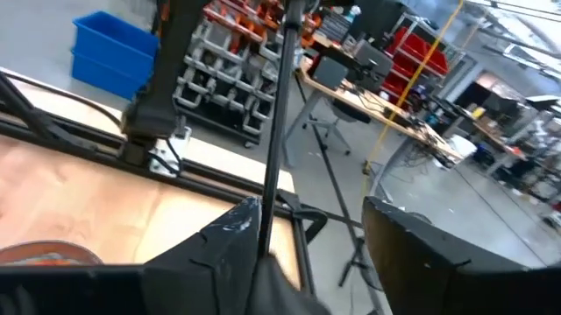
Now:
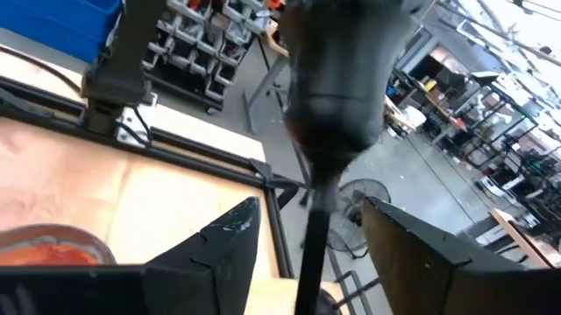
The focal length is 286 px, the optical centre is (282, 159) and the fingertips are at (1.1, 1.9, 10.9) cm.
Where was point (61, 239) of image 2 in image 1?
[67, 257]
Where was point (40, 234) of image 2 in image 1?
[49, 250]
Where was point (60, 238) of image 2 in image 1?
[65, 256]
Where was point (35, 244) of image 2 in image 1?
[44, 259]
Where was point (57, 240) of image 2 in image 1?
[63, 257]
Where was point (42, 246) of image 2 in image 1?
[48, 261]
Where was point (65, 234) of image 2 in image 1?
[70, 252]
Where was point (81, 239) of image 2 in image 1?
[85, 256]
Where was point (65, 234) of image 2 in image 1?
[70, 251]
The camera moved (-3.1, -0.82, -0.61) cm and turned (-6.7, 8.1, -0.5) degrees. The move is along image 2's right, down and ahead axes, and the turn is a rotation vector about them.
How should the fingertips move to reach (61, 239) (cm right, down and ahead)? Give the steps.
Match in image 1: (67, 257)
Lens distortion: small
Corrected for the turn = (67, 257) rotated by (6.7, -8.1, 0.5) degrees = (4, 229)
Disparity in x = 4 − 61 = -57 px
Pixels from centre = 4 − 282 = -278 px
Depth = (focal length × move right − pixels from centre × move ahead) ÷ disparity = (286 × (-3.1) − (-278) × (-0.61)) ÷ (-57) = (-886.6 − 169.58) ÷ (-57) = -1056.18 ÷ (-57) = 18.5 cm
Right of the camera ≈ -14.4 cm
Down from the camera ≈ 5.3 cm
From the fingertips = (right, down, depth) − fingertips = (-14.4, 5.3, 18.5) − (1.1, 1.9, 10.9) = (-15.5, 3.4, 7.6) cm
Between the fingers? no
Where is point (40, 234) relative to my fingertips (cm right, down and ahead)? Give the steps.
Match in image 1: (49, 250)
Lens distortion: small
Corrected for the turn = (49, 250) rotated by (6.7, -8.1, 0.5) degrees = (-19, 222)
Disparity in x = -19 − 40 = -59 px
Pixels from centre = -19 − 282 = -301 px
Depth = (focal length × move right − pixels from centre × move ahead) ÷ disparity = (286 × (-3.1) − (-301) × (-0.61)) ÷ (-59) = (-886.6 − 183.61) ÷ (-59) = -1070.21 ÷ (-59) = 18.1 cm
Right of the camera ≈ -15.5 cm
Down from the camera ≈ 4.8 cm
From the fingertips = (right, down, depth) − fingertips = (-15.5, 4.8, 18.1) − (1.1, 1.9, 10.9) = (-16.6, 2.9, 7.2) cm
Between the fingers? no
